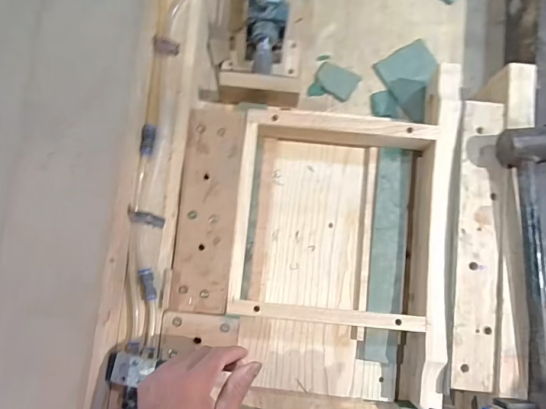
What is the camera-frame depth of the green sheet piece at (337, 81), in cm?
62.8
